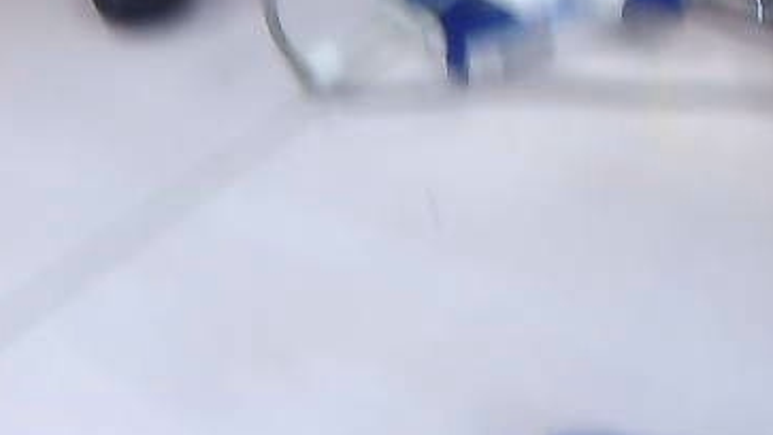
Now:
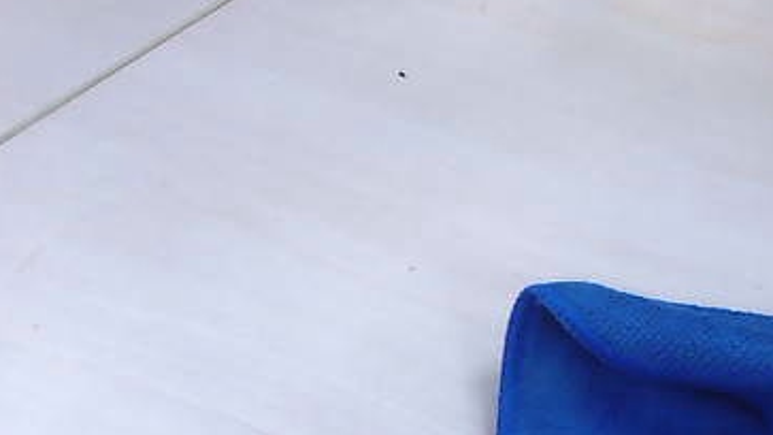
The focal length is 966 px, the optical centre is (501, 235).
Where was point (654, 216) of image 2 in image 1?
[677, 356]
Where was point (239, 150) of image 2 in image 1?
[280, 290]
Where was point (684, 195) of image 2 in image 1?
[705, 333]
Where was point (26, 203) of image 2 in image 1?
[81, 349]
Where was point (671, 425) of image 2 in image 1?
out of view
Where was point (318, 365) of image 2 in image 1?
out of view
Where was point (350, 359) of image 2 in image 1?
out of view
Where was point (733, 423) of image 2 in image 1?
out of view
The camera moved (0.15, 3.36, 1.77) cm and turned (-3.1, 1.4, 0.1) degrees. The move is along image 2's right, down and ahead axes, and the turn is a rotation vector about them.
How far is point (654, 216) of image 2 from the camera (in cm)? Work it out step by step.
In image 1: (677, 356)
Lens distortion: small
With the camera's turn undone = (677, 356) rotated by (3.1, -1.4, -0.1) degrees = (652, 303)
Parallax in y = 303 − 216 = 87 px
Pixels from centre = 303 − 235 = 68 px
Depth = (focal length × move down − pixels from centre × move ahead) ÷ parallax = (966 × 3.36 − 68 × 1.77) ÷ 87 = (3245.76 − 120.36) ÷ 87 = 3125.4 ÷ 87 = 35.9 cm
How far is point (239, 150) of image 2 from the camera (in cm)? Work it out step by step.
In image 1: (280, 290)
Lens distortion: small
With the camera's turn undone = (280, 290) rotated by (3.1, -1.4, -0.1) degrees = (255, 238)
Parallax in y = 238 − 150 = 88 px
Pixels from centre = 238 − 235 = 3 px
Depth = (focal length × move down − pixels from centre × move ahead) ÷ parallax = (966 × 3.36 − 3 × 1.77) ÷ 88 = (3245.76 − 5.31) ÷ 88 = 3240.45 ÷ 88 = 36.8 cm
